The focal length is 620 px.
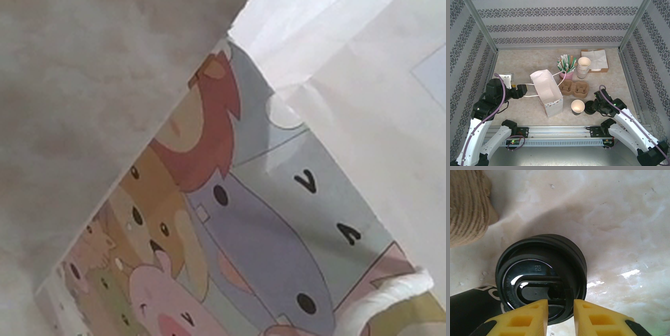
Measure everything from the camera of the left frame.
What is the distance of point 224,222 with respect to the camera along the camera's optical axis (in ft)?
0.58

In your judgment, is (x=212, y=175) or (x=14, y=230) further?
(x=14, y=230)

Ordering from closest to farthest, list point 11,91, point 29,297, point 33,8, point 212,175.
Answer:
point 212,175
point 29,297
point 11,91
point 33,8

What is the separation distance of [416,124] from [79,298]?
0.17 m

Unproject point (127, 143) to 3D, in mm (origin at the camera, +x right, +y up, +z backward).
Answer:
(-69, 17, -440)

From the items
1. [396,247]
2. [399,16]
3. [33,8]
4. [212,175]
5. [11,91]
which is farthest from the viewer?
[33,8]

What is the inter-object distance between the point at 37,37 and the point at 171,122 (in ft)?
0.98

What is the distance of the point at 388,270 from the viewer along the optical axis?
0.481 ft

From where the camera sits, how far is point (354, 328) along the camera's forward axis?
0.12 metres

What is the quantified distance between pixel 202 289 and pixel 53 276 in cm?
14.9

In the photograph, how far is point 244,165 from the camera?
0.16 m

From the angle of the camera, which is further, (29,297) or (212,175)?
(29,297)

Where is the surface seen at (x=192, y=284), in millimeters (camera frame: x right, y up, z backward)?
(-10, -38, -206)

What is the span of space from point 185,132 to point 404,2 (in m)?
0.12

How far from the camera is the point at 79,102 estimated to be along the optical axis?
0.44 meters

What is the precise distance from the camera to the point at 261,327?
18.8 cm

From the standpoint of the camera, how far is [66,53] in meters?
0.45

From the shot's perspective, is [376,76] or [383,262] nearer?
[383,262]

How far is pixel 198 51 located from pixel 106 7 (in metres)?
0.08

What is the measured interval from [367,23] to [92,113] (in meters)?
0.24

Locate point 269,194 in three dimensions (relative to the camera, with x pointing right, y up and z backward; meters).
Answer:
(0.011, -0.007, -0.160)

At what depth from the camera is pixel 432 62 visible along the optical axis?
0.806 feet

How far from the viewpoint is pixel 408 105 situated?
261 millimetres
